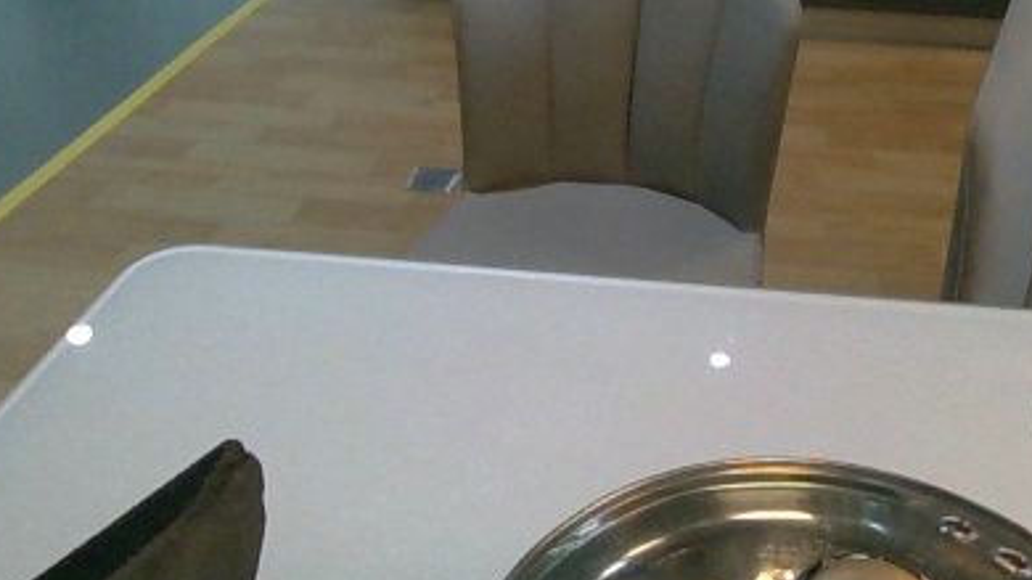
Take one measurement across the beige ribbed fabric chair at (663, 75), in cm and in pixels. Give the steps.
True span ≈ 46.1 cm
Endpoints: (457, 43), (786, 94)
Span in pixels = sqrt((786 - 457)^2 + (94 - 43)^2) = 333 px
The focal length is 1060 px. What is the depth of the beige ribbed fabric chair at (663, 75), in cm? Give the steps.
Depth = focal length * true span / span in pixels = 1060 * 46.1 / 333 = 146.7 cm
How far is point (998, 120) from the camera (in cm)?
109.4
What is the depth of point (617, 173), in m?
1.640
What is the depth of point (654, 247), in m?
1.464
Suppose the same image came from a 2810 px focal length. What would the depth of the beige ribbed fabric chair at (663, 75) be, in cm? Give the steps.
Depth = focal length * true span / span in pixels = 2810 * 46.1 / 333 = 389.0 cm
